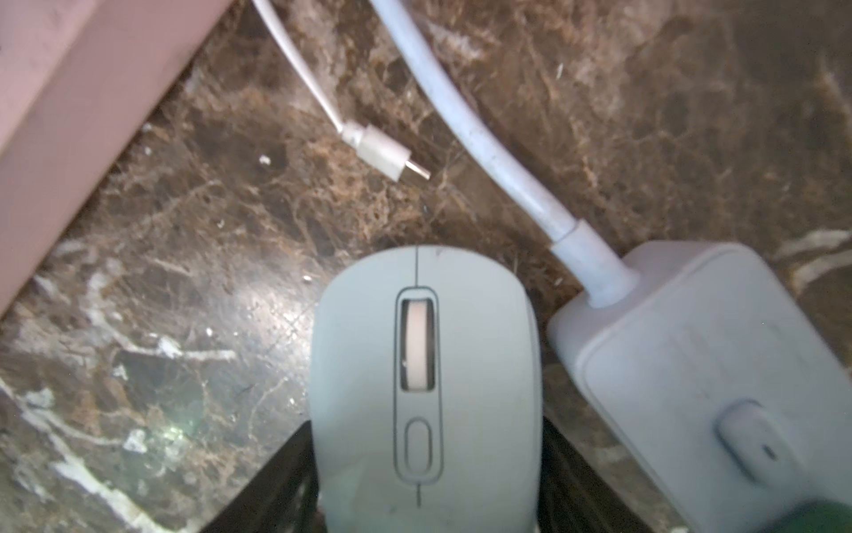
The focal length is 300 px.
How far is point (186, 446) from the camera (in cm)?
10.9
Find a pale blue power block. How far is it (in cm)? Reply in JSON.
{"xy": [692, 369], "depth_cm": 6.4}
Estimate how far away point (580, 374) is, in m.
0.066
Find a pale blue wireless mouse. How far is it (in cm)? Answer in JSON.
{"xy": [424, 369], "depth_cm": 6.7}
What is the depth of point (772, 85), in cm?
8.0
